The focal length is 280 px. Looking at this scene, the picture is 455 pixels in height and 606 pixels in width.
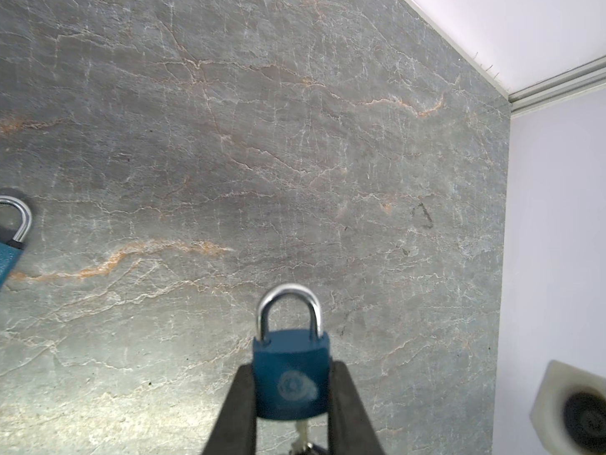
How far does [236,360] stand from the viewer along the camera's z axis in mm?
266

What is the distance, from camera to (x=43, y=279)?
0.634ft

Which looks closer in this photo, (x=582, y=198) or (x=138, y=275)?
(x=138, y=275)

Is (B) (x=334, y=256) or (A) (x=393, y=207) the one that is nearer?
(B) (x=334, y=256)

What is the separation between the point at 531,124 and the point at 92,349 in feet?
2.526

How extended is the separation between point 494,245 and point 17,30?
0.671 m

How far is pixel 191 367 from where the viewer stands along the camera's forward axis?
9.59 inches

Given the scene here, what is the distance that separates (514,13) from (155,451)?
719 mm

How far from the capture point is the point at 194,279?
24.8cm

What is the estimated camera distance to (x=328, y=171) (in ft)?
1.103

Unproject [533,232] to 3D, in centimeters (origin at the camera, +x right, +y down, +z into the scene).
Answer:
(41.0, 0.8, 53.1)

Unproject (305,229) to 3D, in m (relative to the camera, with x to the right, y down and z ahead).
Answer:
(0.002, 0.001, 0.315)

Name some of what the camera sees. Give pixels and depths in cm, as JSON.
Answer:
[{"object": "blue padlock", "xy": [289, 347], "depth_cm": 8.6}]

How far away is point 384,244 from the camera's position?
1.244 ft

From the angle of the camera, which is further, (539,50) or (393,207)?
(539,50)

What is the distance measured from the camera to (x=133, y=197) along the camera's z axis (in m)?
0.226

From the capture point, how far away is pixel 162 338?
232 mm

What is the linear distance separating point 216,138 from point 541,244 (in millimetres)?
569
